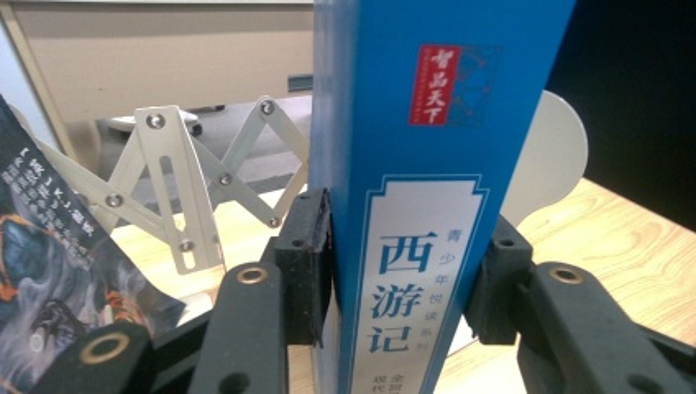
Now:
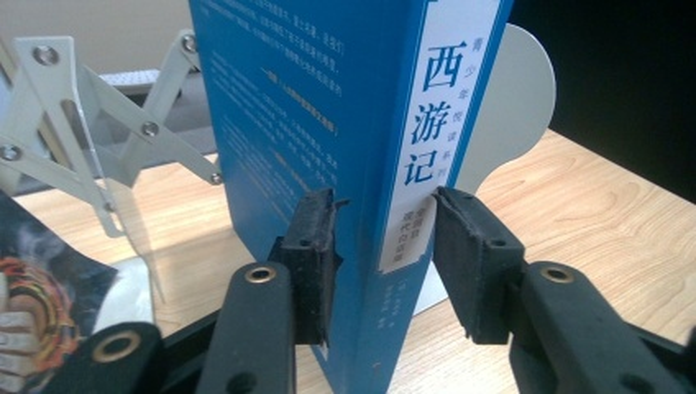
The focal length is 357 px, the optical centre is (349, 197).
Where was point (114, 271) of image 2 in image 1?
[182, 305]
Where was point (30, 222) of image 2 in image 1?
[123, 260]
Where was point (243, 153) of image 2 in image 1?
hidden
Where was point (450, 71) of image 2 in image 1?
moved
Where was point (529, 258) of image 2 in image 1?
hidden
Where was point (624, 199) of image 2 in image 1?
[647, 238]
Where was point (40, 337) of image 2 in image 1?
hidden
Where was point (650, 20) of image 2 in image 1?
[656, 64]
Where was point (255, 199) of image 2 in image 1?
hidden
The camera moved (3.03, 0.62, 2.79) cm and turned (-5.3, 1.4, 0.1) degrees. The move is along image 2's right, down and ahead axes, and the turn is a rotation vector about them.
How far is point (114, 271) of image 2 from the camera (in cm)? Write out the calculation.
In image 1: (182, 305)
Lens distortion: small
With the camera's turn undone = (182, 305) rotated by (5.3, -1.4, -0.1) degrees = (175, 271)
Parallax in x = 175 − 114 = 61 px
Pixels from centre = 175 − 349 = -174 px
Depth = (focal length × move right − pixels from centre × move ahead) ÷ parallax = (357 × 3.03 − (-174) × 2.79) ÷ 61 = (1081.71 − (-485.46)) ÷ 61 = 1567.17 ÷ 61 = 25.7 cm
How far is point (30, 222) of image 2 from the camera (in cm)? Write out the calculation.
In image 1: (123, 260)
Lens distortion: small
With the camera's turn undone = (123, 260) rotated by (5.3, -1.4, -0.1) degrees = (114, 228)
Parallax in x = 114 − 30 = 84 px
Pixels from centre = 114 − 349 = -235 px
Depth = (focal length × move right − pixels from centre × move ahead) ÷ parallax = (357 × 3.03 − (-235) × 2.79) ÷ 84 = (1081.71 − (-655.65)) ÷ 84 = 1737.36 ÷ 84 = 20.7 cm
